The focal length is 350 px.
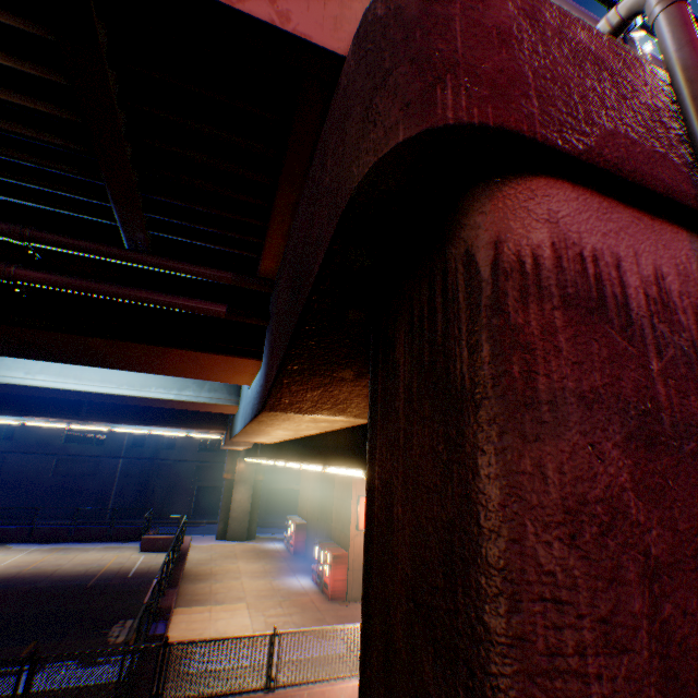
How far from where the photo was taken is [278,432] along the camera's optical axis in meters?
7.60

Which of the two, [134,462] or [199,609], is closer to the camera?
[199,609]

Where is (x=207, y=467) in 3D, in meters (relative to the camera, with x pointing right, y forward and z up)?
(-15.56, 38.44, -13.03)

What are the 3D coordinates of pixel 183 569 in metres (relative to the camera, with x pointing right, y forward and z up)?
(-8.63, 18.23, -11.54)

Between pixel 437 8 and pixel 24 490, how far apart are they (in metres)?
45.5

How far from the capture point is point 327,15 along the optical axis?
2668mm

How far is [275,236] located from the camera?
4.49 m

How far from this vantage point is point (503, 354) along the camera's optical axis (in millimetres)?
1510

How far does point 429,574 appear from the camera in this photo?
159 centimetres

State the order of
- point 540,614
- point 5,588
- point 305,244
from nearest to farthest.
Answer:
point 540,614 < point 305,244 < point 5,588

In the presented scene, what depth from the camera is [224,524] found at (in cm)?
2762

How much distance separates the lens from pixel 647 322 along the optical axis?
1.73 m

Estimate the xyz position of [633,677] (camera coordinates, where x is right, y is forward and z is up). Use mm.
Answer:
(952, 1170, -1102)

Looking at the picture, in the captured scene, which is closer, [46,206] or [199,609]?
[46,206]

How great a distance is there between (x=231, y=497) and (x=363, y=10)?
31010 mm

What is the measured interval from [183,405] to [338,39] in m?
10.2

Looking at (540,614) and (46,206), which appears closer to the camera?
(540,614)

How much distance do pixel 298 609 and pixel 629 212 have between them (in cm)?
1861

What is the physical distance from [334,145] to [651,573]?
9.34 ft

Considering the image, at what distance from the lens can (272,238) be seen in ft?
14.9

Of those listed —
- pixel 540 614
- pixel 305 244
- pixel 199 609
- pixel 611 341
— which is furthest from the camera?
pixel 199 609

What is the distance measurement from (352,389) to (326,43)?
3019 mm

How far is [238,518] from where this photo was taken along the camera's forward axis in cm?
2773
